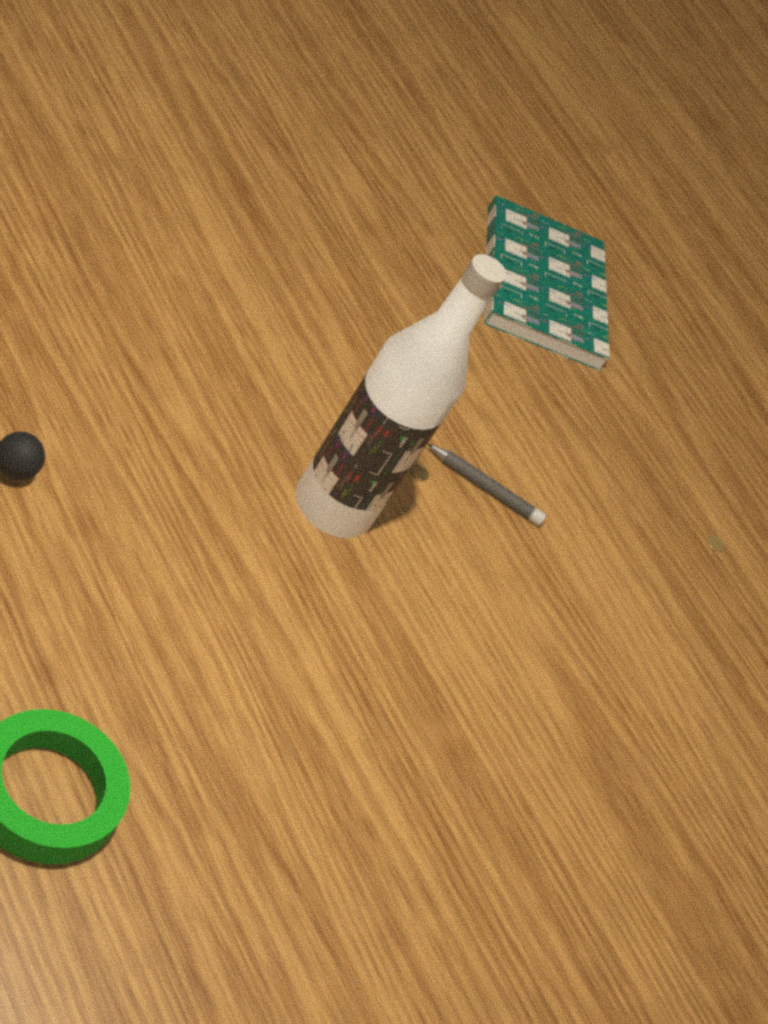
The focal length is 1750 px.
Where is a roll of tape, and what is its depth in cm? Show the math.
Position in the image: (97, 766)
Endpoints: (65, 712), (65, 862)
Span in pixels = 862 − 712 = 150 px
Actual span ≈ 11.3 cm
Depth = focal length × actual span ÷ span in pixels = 1750 × 11.3 ÷ 150 = 131.8 cm
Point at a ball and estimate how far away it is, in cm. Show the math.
Position in the image: (21, 455)
Endpoints: (22, 431), (22, 479)
Span in pixels = 479 − 431 = 48 px
Actual span ≈ 3.9 cm
Depth = focal length × actual span ÷ span in pixels = 1750 × 3.9 ÷ 48 = 142.2 cm
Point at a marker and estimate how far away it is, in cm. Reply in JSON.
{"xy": [489, 485], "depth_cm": 166.1}
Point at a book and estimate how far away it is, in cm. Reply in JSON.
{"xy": [548, 283], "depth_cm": 190.1}
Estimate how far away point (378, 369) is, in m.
1.436
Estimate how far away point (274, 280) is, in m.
1.732
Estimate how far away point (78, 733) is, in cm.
127.0
